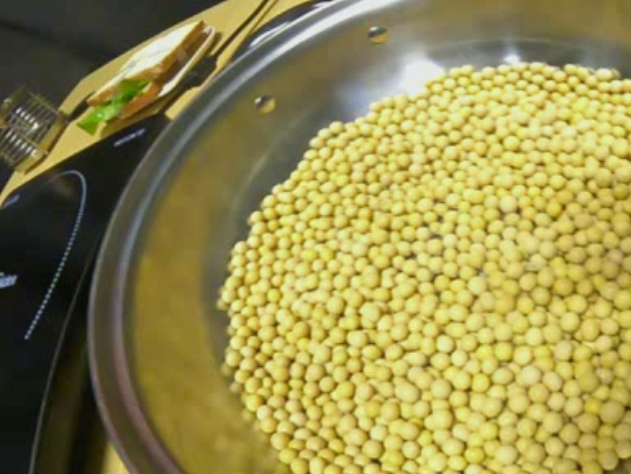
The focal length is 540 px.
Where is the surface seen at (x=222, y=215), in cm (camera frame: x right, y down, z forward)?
(-4.5, -1.3, 25.2)

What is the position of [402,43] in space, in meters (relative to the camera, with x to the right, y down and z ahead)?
(0.036, -0.108, 0.238)

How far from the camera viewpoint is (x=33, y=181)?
428 mm

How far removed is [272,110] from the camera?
25.4cm

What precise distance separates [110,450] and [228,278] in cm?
13.5

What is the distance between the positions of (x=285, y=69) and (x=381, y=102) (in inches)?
1.96

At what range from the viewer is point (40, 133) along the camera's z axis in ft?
2.07

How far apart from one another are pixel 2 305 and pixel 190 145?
0.663 feet

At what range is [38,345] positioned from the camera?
264mm

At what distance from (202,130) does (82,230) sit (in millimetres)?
116

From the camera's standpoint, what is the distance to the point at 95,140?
55.7 cm

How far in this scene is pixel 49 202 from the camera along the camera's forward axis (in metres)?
0.37

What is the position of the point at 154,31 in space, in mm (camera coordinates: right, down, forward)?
(-291, -402, 810)

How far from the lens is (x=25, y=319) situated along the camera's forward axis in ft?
0.95

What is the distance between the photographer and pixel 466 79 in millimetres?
231

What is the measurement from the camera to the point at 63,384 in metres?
0.25

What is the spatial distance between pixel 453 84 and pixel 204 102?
11.7 cm
